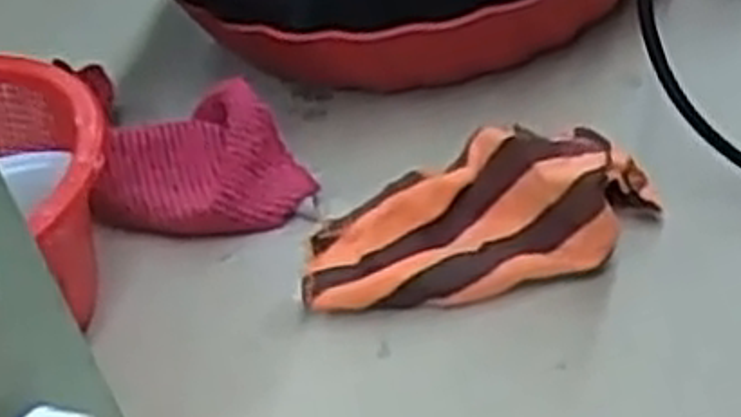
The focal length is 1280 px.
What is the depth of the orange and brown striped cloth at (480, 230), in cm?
45.8
